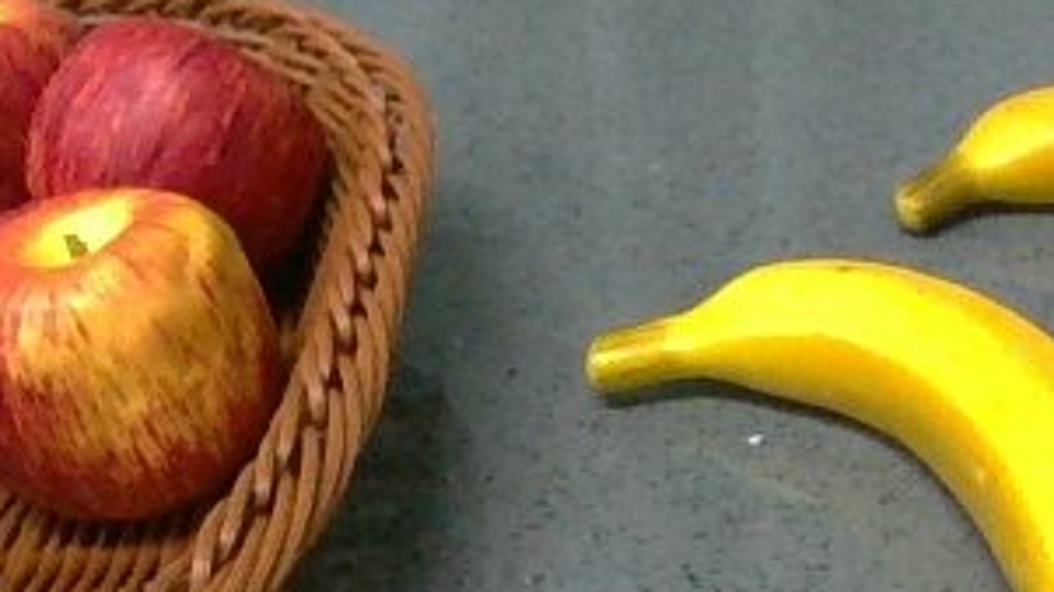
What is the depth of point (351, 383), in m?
0.263
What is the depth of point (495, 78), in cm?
52.8
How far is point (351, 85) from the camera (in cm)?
38.3
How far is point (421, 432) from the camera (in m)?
0.354
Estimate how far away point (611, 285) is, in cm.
40.8
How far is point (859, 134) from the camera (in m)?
0.487
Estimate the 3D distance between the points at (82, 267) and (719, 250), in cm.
19.4
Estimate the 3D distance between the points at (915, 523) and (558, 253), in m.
0.154
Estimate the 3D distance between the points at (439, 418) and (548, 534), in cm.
5.6
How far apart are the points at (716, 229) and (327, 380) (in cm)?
19.1
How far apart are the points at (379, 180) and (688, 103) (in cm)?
19.9
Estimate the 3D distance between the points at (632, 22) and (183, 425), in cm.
33.2
